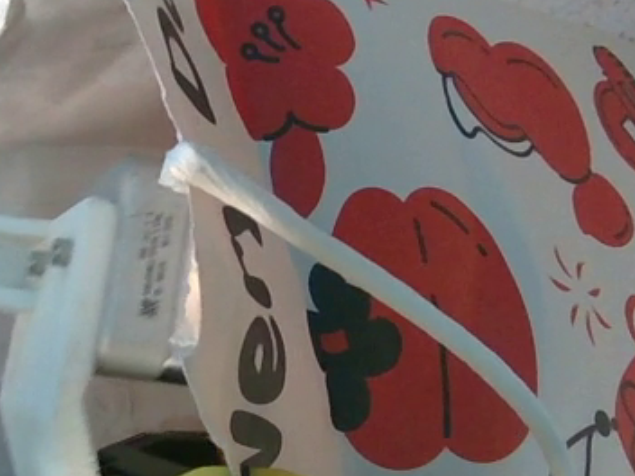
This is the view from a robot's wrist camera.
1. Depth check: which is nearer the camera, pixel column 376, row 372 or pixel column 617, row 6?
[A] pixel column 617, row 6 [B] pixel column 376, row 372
[B]
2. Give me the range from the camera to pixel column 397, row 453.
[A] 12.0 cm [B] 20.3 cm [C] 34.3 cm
[A]
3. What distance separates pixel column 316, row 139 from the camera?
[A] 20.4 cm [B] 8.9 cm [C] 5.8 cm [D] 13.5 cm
[D]
